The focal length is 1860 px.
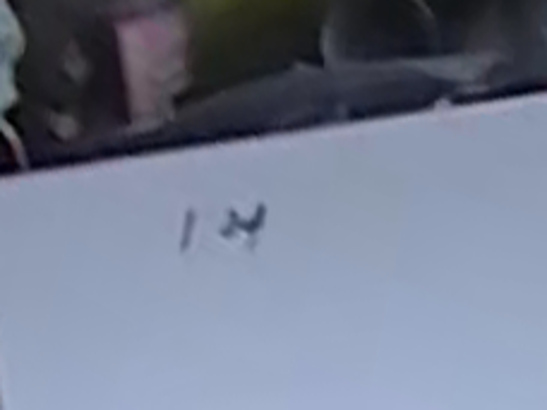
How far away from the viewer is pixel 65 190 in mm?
764

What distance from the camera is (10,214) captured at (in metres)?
0.802

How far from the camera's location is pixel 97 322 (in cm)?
80.6

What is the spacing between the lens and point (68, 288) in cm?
80.2

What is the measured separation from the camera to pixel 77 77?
94.3cm

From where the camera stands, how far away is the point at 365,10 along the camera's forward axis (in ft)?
3.021

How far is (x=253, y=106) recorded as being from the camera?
0.918 m

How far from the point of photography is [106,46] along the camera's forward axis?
929mm

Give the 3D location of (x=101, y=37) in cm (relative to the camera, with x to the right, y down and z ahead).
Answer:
(-8.6, -8.4, 92.9)

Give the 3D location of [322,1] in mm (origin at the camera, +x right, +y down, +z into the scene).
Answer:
(25, -105, 967)

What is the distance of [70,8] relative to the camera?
942mm

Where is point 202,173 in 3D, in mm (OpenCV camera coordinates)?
(-26, -12, 691)
